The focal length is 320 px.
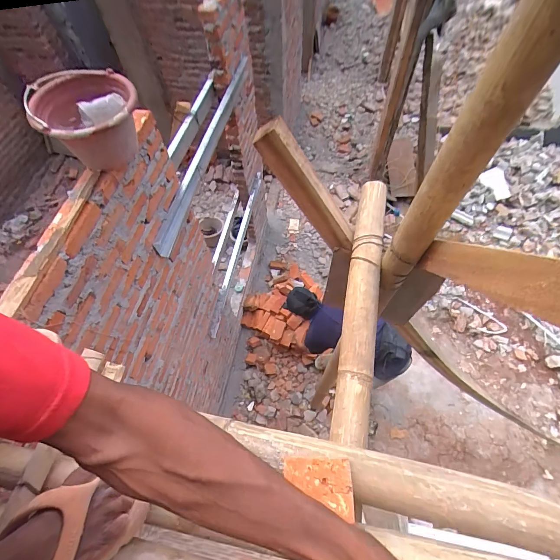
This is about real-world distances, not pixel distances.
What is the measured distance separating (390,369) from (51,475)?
154.4 centimetres

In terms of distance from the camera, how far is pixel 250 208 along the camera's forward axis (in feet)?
7.53

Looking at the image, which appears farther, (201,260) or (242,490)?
(201,260)

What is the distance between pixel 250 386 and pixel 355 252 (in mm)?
2045

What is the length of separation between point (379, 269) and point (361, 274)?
0.138ft

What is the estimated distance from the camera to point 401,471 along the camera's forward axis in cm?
39.9

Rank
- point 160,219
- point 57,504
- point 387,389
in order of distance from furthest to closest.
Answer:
point 387,389
point 160,219
point 57,504

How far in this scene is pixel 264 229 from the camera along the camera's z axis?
9.639 feet

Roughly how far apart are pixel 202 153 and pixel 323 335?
1.15 m

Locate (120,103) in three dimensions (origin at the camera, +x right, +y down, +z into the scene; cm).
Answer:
(-38.0, -42.1, 76.1)

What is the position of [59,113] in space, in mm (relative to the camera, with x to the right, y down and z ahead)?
(-554, -417, 799)

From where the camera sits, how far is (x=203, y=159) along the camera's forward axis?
131.3 centimetres

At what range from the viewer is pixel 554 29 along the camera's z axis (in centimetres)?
27.5

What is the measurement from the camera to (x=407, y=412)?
7.809 feet

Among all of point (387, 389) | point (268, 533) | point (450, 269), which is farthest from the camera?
point (387, 389)

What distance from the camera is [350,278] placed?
24.25 inches

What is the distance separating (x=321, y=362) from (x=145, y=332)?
5.090 ft

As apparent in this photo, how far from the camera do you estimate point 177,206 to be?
1260 mm

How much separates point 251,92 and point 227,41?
27.4 centimetres

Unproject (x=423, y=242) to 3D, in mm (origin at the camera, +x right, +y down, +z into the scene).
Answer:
(237, -61, 527)

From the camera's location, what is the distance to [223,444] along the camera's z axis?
266 millimetres

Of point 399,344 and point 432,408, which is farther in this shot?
point 432,408

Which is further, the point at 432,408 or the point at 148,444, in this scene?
the point at 432,408
